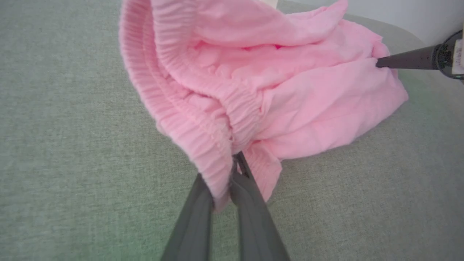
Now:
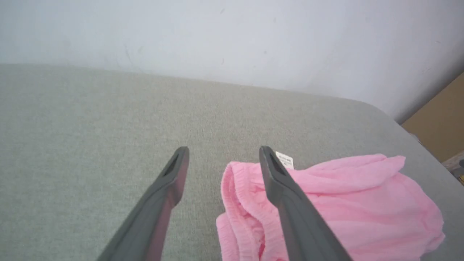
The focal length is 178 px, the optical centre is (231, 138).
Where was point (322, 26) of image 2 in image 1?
out of view
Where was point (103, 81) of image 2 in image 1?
out of view
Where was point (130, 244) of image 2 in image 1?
on the gripper
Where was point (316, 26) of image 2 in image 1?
out of view
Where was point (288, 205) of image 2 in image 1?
on the gripper
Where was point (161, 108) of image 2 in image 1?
[75, 21]
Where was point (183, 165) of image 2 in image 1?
moved
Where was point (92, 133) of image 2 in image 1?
out of view
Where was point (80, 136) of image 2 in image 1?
out of view
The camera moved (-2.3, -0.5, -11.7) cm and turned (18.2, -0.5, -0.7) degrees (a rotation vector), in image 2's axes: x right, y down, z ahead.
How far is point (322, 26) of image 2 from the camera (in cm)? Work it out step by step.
Same point in image 1: out of view, so can't triangulate
Depth by eye ~ 51.7 cm
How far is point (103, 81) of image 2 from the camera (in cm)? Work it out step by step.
Same point in image 1: out of view, so can't triangulate
Depth by eye ~ 32.3 cm
